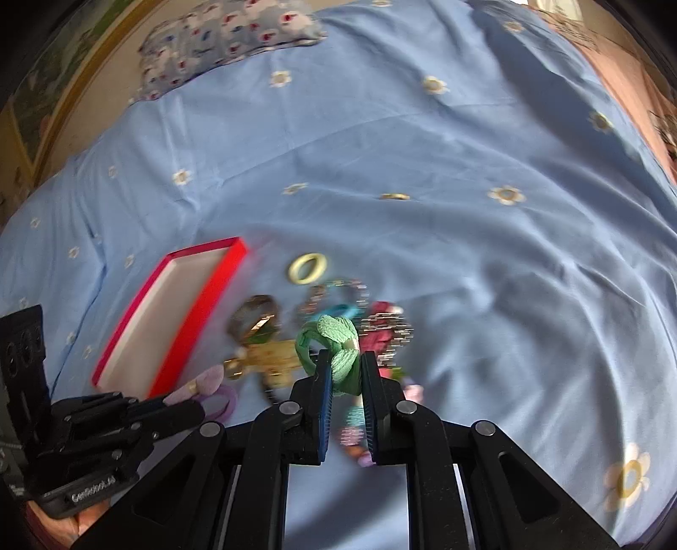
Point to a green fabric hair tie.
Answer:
[334, 343]

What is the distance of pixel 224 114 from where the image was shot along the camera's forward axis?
45.4cm

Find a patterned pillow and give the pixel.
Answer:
(228,38)

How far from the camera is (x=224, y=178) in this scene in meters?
0.506

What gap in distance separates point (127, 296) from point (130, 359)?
0.261 metres

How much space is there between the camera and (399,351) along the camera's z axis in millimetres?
179

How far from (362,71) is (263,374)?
54.4cm

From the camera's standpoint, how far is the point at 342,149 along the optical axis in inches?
16.59

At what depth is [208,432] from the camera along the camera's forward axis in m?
0.063

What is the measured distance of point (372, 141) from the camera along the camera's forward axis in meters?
0.402

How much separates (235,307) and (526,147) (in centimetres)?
49.7

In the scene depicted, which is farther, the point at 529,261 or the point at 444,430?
the point at 529,261

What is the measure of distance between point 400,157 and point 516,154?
0.200m

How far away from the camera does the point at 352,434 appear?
5.58 inches

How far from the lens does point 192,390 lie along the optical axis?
0.474 feet

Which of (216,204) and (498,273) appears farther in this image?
(216,204)

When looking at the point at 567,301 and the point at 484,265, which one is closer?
the point at 567,301

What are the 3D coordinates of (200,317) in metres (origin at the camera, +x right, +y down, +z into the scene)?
(-0.169, 0.032, 0.273)

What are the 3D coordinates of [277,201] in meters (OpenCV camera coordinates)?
(-0.113, -0.151, 0.414)
